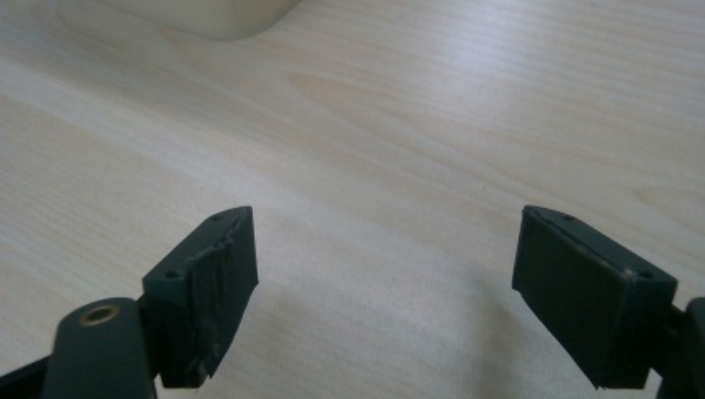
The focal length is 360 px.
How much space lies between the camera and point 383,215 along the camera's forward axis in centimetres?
12.9

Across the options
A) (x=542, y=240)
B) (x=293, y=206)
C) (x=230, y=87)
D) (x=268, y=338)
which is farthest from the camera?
(x=230, y=87)

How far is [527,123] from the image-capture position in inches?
5.83

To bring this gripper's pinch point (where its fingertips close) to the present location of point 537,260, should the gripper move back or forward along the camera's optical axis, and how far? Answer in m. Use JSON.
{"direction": "back", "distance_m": 0.029}

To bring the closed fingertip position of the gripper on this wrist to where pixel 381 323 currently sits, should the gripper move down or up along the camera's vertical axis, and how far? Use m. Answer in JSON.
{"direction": "down", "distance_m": 0.031}

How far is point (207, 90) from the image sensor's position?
0.537ft

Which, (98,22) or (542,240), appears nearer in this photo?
(542,240)

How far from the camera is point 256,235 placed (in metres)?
0.127

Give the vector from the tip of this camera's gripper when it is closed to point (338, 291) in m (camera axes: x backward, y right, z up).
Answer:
(-0.003, -0.013, -0.023)

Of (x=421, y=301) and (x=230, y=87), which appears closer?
(x=421, y=301)

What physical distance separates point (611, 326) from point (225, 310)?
73 mm

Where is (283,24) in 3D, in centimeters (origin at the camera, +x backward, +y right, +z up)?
(-18.8, -3.6, 9.2)

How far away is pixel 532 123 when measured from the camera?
0.148 meters

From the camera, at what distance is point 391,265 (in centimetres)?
11.9

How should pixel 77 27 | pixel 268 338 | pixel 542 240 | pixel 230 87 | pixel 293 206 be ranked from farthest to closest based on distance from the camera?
1. pixel 77 27
2. pixel 230 87
3. pixel 293 206
4. pixel 268 338
5. pixel 542 240

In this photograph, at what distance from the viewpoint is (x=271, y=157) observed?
14.3 centimetres

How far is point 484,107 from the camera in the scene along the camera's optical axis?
154 millimetres

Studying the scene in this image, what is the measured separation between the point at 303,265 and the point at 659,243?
119mm

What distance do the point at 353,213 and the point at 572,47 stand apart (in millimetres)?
139

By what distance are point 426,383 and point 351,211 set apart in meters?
0.059

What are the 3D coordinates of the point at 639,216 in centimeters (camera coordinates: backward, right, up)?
(-12.5, 10.1, -0.6)

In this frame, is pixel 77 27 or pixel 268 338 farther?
pixel 77 27

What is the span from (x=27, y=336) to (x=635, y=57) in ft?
0.865

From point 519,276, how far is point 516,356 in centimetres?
2.4

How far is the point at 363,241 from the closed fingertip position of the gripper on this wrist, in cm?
1.5

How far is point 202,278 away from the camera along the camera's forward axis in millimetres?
67

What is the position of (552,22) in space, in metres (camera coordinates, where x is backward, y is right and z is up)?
(-0.184, 0.103, 0.091)
